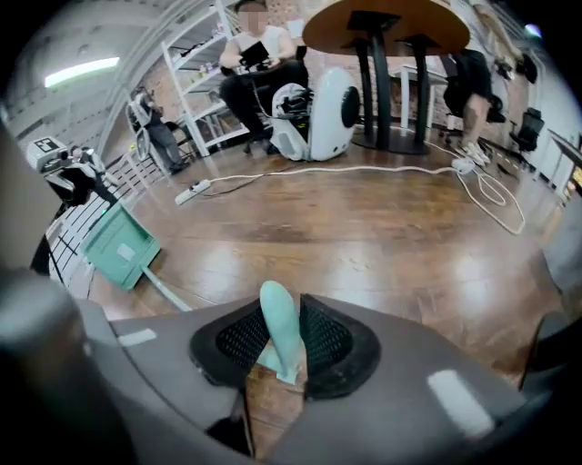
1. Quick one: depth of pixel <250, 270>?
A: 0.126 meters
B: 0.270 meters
B
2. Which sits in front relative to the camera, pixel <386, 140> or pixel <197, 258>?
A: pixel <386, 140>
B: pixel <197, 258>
B
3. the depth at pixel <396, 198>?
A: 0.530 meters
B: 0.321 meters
B
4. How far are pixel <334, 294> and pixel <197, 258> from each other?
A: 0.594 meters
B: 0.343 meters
B
